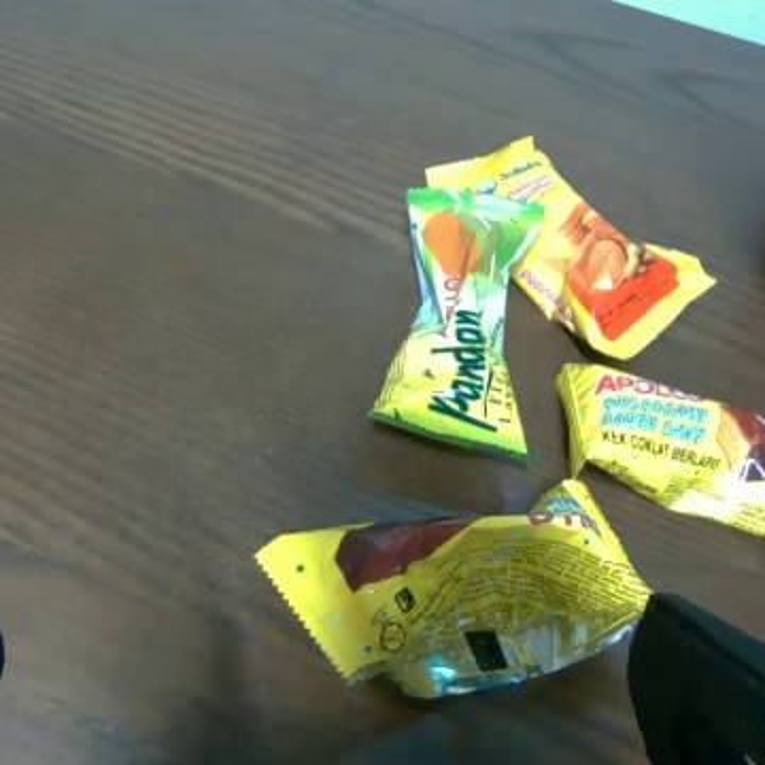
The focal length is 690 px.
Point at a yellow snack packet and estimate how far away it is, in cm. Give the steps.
Location: (464, 604)
Endpoints: (307, 626), (630, 564)
Apparent size = sqrt((630 - 307)^2 + (626 - 564)^2) = 329 px
Actual size ≈ 9.2 cm
Depth = focal length * actual size / apparent size = 690 * 9.2 / 329 = 19.3 cm
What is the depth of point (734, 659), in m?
0.074
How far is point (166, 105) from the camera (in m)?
0.355
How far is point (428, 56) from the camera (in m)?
0.423
